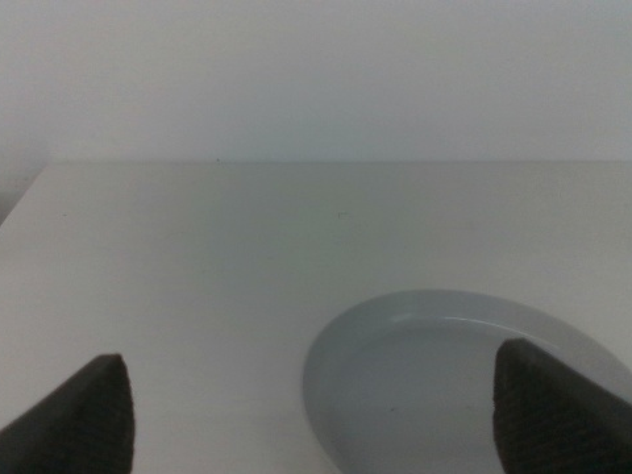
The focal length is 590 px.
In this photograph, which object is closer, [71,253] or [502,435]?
[502,435]

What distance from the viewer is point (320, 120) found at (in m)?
0.601

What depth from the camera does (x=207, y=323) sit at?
0.389 m

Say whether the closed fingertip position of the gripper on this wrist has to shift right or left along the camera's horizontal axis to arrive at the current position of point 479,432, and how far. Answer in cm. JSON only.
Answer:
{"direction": "right", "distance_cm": 8.5}

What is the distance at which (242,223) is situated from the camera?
1.668 feet

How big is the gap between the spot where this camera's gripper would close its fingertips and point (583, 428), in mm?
49

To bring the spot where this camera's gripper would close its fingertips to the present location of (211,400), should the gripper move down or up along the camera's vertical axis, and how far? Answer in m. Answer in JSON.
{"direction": "down", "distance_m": 0.062}

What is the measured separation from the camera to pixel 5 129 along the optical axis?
591 mm

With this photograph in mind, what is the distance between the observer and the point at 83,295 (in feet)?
1.346

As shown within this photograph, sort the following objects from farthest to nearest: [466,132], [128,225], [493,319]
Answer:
[466,132] > [128,225] > [493,319]

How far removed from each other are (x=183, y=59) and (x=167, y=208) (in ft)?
0.482

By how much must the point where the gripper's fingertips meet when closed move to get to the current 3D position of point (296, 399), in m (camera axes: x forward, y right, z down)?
(0.214, -0.012, 0.062)

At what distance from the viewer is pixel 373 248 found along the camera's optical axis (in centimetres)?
47.6

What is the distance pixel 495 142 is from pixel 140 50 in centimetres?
36.5

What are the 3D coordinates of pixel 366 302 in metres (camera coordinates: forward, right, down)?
(0.379, 0.032, 0.042)

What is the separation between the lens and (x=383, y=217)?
0.523m

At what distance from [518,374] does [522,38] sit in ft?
1.754

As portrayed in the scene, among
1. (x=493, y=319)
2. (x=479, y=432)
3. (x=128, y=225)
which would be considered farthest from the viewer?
(x=128, y=225)

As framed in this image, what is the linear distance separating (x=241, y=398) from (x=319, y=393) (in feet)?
0.143

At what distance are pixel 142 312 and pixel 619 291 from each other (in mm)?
336

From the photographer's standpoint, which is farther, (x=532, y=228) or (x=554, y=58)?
(x=554, y=58)

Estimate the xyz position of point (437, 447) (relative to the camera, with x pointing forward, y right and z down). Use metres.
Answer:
(0.307, 0.062, 0.108)

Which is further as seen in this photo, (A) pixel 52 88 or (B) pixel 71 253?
(A) pixel 52 88

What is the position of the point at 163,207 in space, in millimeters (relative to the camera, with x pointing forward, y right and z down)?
(530, -136, -26)

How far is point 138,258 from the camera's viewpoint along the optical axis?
45.3 centimetres

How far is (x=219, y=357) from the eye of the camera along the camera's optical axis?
1.180 feet

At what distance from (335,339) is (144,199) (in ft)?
0.878
